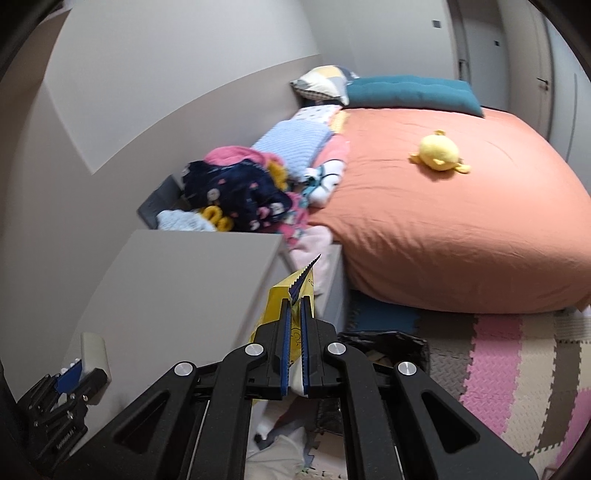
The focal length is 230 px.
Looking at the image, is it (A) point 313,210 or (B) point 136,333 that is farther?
(A) point 313,210

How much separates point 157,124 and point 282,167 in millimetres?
449

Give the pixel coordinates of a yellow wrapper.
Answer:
(275, 307)

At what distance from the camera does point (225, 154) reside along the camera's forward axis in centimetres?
64.5

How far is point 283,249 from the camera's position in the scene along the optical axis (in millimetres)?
356

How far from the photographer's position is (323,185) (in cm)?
77.0

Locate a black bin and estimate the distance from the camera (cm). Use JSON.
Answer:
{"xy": [384, 343], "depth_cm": 69.2}

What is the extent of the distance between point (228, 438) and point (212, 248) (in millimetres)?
367

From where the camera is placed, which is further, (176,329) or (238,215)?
(238,215)

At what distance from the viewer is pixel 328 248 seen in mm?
692

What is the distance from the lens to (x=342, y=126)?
1217 mm

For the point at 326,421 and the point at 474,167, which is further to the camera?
the point at 474,167

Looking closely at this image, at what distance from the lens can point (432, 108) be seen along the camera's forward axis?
1199 millimetres

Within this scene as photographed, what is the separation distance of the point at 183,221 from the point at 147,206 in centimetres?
17.0

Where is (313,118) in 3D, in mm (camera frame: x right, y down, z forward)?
(106, -781, 1207)

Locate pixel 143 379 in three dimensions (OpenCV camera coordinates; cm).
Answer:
(-22.6, 19.5, 23.8)

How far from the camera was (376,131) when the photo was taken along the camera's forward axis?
3.610ft

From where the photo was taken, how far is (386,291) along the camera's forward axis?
0.808m

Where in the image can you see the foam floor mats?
[517, 362]

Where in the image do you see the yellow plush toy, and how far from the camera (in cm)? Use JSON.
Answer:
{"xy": [440, 151], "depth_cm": 70.4}

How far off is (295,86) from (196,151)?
3.566 ft
